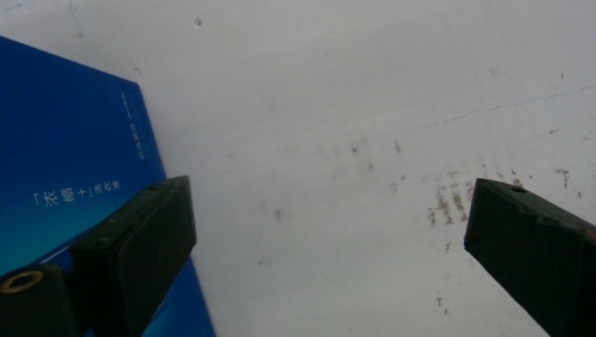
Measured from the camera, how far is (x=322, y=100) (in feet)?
0.747

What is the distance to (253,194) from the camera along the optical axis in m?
0.238

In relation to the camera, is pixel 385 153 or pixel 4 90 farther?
pixel 385 153

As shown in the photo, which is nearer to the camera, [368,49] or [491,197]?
[491,197]

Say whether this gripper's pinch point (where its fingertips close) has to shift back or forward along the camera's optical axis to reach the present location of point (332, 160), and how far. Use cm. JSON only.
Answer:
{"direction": "forward", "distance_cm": 11.9}

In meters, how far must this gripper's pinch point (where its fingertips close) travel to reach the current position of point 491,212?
0.053

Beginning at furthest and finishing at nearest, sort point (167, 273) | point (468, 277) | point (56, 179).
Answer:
point (468, 277), point (56, 179), point (167, 273)

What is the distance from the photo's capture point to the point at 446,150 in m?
0.227

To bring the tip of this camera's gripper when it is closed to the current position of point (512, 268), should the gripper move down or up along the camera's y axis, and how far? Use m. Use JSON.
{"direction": "down", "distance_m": 0.018}

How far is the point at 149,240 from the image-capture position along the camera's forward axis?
70 millimetres

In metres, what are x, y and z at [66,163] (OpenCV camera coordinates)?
(-0.112, -0.003, 0.146)

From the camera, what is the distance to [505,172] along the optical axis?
0.741ft

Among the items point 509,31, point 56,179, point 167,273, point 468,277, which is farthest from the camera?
point 468,277

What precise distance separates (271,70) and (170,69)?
78mm

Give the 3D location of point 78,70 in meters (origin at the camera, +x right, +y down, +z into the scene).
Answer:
(-0.125, -0.056, 0.172)

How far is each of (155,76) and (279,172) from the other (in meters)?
0.120

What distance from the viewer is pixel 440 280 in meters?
0.238

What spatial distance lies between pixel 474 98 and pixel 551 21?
7.2cm

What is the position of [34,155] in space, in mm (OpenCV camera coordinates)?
(-114, -6, 130)

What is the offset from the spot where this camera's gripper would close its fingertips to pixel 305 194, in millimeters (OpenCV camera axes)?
(-4, 12, 123)

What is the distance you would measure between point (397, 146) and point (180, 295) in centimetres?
19.1

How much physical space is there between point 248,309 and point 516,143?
0.244 meters

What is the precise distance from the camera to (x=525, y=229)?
0.072 meters

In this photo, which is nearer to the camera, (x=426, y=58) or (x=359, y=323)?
(x=426, y=58)

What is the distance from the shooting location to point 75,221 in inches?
5.60

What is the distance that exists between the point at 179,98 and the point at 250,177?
0.082 m

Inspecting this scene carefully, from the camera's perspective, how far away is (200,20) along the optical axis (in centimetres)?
22.6
